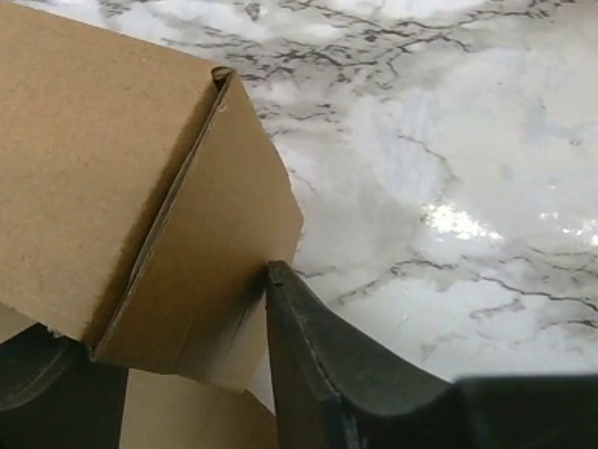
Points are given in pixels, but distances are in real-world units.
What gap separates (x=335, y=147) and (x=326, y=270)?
4.0 cm

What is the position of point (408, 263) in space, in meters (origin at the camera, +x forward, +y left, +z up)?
(0.199, -0.034, -0.012)

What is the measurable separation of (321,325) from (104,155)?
0.152 feet

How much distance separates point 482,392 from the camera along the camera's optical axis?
36mm

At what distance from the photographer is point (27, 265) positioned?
0.095m

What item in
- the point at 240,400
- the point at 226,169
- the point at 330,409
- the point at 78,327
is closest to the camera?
the point at 330,409

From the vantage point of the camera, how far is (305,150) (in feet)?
0.670

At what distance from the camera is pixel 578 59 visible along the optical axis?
0.652 ft

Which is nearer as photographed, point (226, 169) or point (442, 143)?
point (226, 169)

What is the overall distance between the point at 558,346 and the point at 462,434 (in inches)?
6.73

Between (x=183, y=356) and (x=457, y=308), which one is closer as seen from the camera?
(x=183, y=356)

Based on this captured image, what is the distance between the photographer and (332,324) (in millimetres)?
105

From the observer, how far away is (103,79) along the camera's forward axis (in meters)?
0.104

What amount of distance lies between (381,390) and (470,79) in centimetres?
14.9

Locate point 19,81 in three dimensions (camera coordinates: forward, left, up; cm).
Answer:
(10.5, 5.1, 2.6)

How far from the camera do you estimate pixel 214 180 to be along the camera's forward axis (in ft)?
0.367

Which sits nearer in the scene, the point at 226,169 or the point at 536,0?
the point at 226,169

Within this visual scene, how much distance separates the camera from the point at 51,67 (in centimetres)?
10.5

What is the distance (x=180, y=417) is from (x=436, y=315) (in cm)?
8.7

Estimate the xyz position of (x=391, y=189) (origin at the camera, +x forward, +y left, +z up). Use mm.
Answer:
(201, -29, 11)

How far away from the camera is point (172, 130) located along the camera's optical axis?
100 millimetres

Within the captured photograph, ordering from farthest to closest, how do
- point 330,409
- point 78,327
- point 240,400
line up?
point 240,400, point 78,327, point 330,409

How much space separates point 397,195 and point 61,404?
140mm
